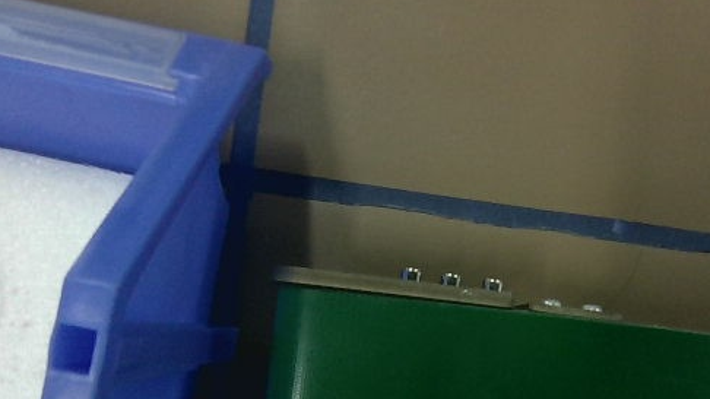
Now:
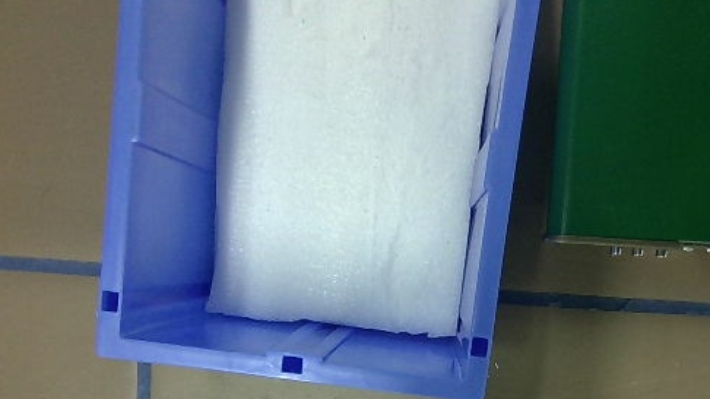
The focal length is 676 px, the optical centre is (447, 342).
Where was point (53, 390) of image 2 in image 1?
out of view
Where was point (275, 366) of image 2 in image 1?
out of view
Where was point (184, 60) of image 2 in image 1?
out of view
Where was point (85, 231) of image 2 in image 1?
out of view
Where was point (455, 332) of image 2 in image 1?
out of view
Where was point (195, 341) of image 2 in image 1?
out of view
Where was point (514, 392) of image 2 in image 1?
out of view
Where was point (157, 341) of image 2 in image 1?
out of view
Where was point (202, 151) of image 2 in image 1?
out of view
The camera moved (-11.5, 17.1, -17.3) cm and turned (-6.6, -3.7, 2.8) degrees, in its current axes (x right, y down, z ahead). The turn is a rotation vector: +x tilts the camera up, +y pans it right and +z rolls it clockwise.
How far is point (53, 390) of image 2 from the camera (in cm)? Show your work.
Same point in image 1: out of view, so can't triangulate
Estimated depth ≈ 47.8 cm
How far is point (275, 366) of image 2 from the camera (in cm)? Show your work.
Same point in image 1: out of view, so can't triangulate
Estimated depth ≈ 34.5 cm
